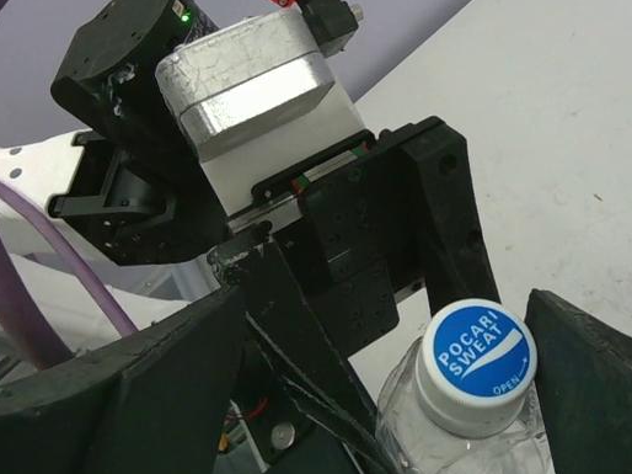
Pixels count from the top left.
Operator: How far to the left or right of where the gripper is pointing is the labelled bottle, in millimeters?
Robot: right by 21
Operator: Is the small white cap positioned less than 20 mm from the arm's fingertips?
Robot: No
